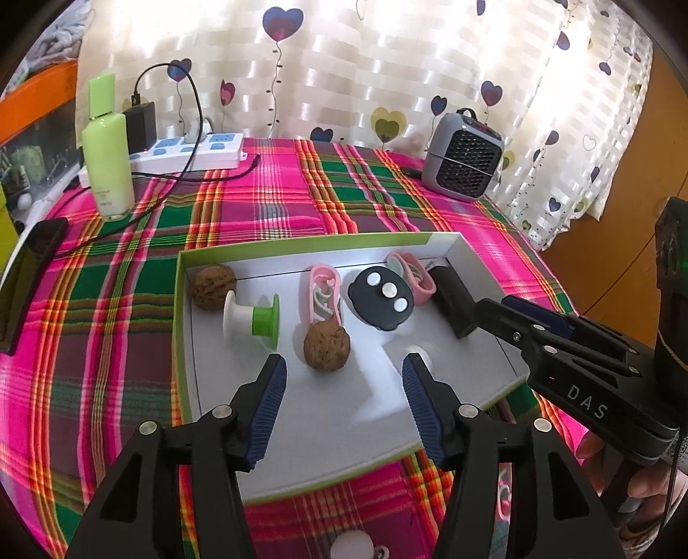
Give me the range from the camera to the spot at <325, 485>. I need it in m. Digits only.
0.092
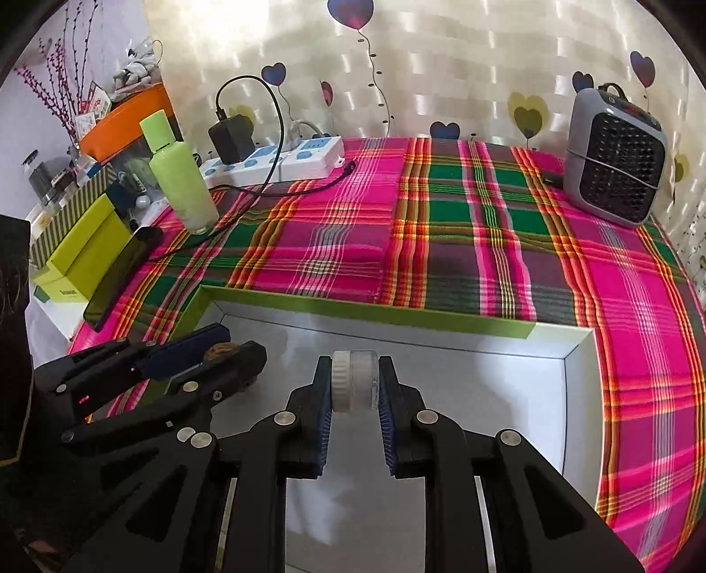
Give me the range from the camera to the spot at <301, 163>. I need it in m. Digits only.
0.293
